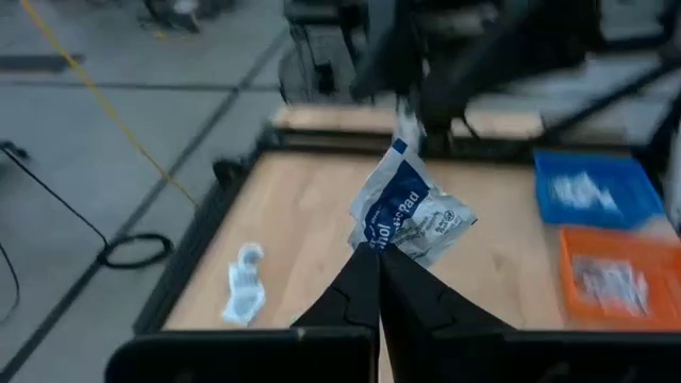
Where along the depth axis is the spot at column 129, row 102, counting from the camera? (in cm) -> approximately 282.0 cm
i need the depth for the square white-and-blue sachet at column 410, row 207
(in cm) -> approximately 10.5 cm
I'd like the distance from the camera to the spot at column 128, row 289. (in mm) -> approximately 1512 mm
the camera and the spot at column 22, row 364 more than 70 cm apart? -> yep
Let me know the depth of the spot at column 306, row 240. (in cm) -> approximately 57.0 cm
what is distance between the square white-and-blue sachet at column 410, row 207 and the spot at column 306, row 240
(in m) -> approximately 0.478 m
